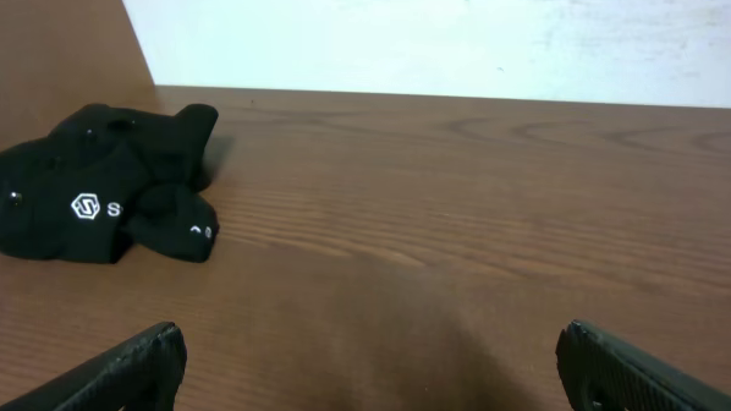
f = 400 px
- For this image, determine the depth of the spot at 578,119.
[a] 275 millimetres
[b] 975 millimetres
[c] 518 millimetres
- [c] 518 millimetres
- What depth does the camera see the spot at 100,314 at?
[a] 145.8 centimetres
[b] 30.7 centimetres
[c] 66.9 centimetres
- [b] 30.7 centimetres
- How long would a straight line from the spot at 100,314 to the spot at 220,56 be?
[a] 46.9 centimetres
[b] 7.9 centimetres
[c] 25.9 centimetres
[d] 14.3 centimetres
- [a] 46.9 centimetres
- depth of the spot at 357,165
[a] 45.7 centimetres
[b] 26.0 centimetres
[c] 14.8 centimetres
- [a] 45.7 centimetres
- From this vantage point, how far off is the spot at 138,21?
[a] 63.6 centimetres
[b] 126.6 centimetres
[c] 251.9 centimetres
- [a] 63.6 centimetres
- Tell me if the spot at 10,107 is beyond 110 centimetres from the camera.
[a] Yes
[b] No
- [b] No
